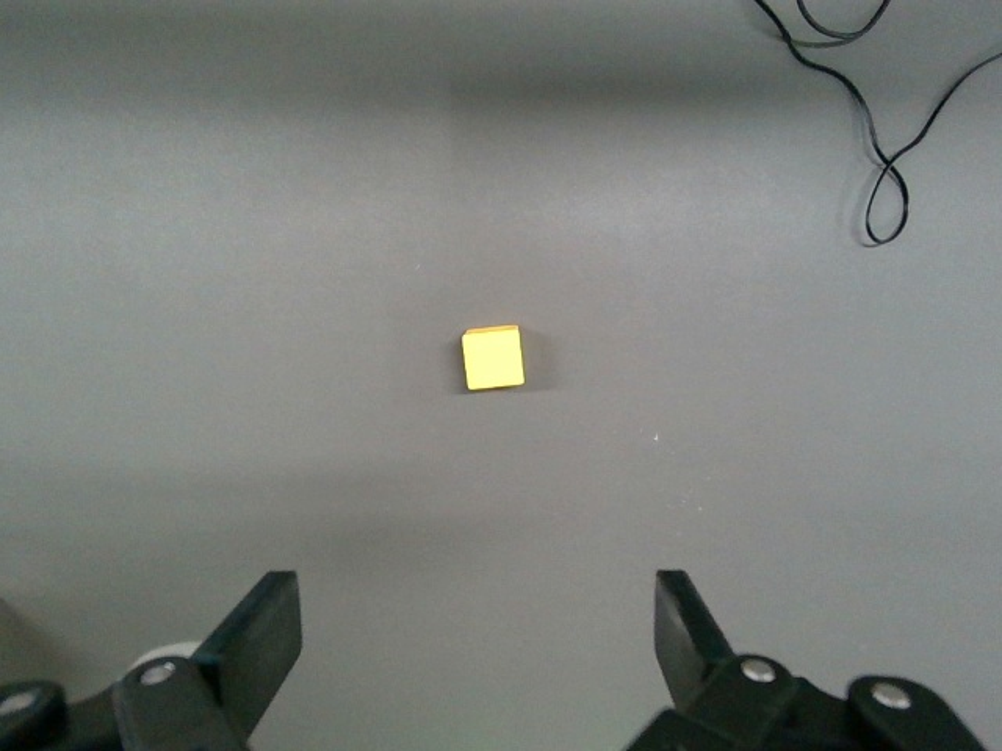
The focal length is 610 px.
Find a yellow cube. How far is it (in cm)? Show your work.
Location: (492, 351)
Endpoints: (489, 327), (496, 387)
Size in pixels = sqrt((496 - 489)^2 + (387 - 327)^2) = 60 px
True size: about 5.4 cm
Depth = focal length * true size / size in pixels = 610 * 5.4 / 60 = 54.9 cm
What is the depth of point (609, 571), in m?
0.622
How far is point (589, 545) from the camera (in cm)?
61.8
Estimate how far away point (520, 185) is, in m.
0.564
